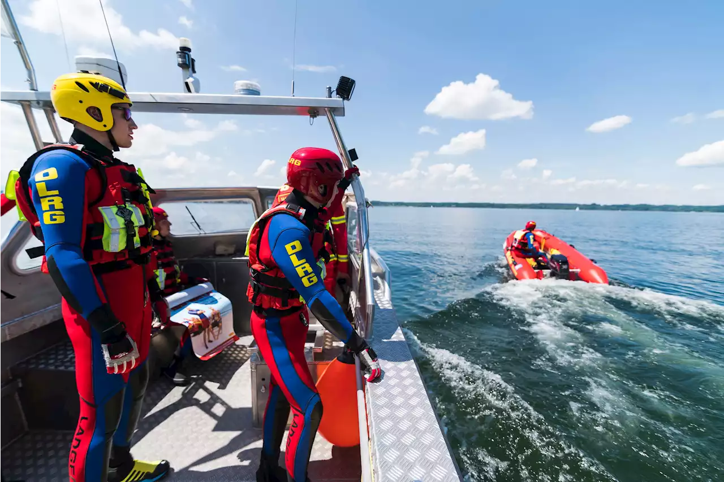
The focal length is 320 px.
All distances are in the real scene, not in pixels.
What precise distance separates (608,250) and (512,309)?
1859cm

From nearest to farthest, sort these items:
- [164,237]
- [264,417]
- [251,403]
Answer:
[264,417] → [251,403] → [164,237]

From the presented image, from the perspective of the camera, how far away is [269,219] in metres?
1.79

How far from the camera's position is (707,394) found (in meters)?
4.89

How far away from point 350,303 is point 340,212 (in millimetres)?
1133

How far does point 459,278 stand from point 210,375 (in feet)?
36.1

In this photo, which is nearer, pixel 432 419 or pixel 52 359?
pixel 432 419

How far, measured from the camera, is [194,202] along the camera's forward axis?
440cm

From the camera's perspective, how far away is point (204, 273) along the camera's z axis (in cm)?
418

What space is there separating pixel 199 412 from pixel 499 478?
9.95 feet

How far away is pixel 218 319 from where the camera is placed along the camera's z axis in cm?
314

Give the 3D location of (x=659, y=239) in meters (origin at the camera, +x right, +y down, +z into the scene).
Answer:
(26.70, -0.10, 29.16)

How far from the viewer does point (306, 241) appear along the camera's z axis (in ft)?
5.36

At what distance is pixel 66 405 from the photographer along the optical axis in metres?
2.40

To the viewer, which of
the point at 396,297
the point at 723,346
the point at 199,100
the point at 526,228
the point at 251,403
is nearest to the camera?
the point at 199,100

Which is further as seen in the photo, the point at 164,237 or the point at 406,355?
the point at 164,237

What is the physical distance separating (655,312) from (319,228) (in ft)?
33.2

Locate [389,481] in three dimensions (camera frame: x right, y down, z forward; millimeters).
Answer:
(105, 903, 1219)

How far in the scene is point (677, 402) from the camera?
15.4 feet

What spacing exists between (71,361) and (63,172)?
6.04 ft

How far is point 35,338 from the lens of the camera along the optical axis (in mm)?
2533

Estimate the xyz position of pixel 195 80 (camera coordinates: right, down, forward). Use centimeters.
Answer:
(-132, -128, 258)

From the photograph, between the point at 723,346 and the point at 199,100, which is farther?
the point at 723,346
